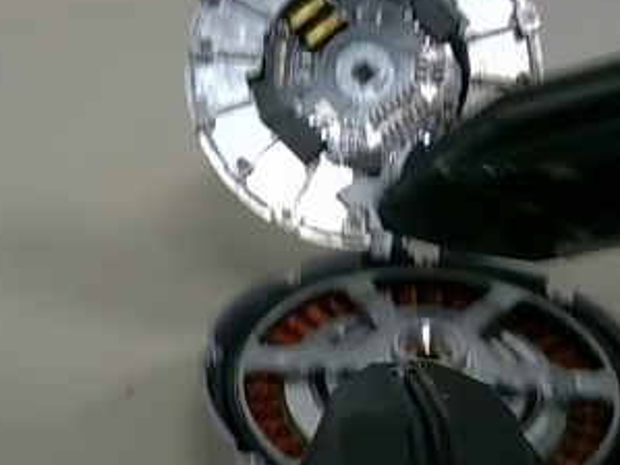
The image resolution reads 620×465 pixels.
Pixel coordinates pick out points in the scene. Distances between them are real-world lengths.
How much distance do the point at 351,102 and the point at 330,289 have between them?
0.050m

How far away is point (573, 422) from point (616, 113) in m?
0.058

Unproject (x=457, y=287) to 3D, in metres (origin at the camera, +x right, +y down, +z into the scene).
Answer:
(0.033, 0.013, 0.185)

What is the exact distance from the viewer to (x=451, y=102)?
20.7cm

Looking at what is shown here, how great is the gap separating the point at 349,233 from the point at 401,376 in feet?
0.361

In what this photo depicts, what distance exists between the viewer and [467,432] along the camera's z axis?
0.073 m

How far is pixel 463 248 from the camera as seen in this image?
152 mm

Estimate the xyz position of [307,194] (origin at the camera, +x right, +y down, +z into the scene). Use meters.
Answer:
(0.000, -0.009, 0.200)

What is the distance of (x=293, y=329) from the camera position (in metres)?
0.174

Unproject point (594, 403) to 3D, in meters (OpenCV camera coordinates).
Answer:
(0.056, 0.034, 0.156)

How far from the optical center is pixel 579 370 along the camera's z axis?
0.164 metres

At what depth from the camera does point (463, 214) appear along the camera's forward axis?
14.5 cm

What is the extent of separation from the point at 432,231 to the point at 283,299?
0.045 meters

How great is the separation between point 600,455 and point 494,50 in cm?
10.1

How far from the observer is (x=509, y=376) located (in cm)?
16.1

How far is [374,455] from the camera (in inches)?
2.80

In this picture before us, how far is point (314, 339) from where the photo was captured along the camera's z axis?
17.2 cm
